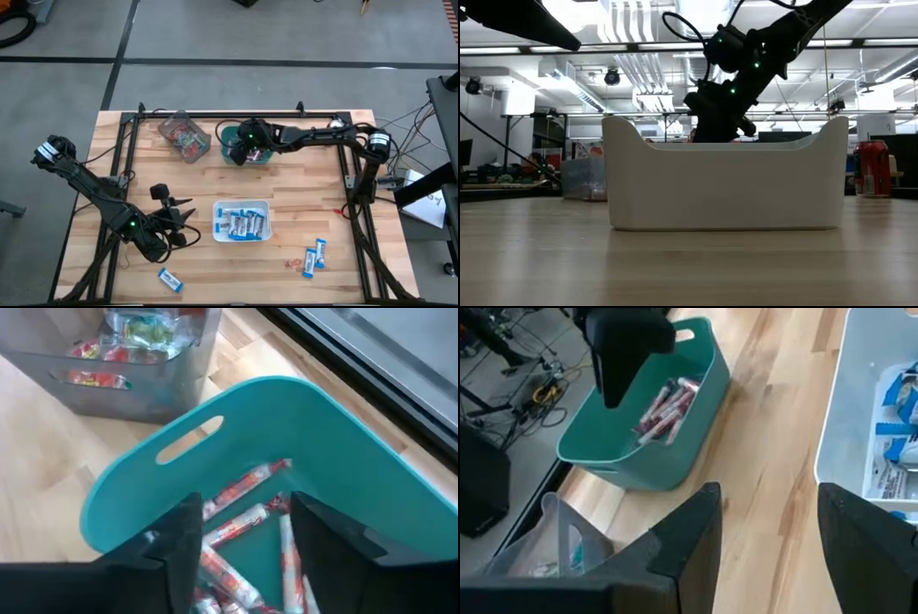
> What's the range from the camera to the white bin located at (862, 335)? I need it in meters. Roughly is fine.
0.32 m
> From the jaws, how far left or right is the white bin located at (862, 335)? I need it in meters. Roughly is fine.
0.10 m right
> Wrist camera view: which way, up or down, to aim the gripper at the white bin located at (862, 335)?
up
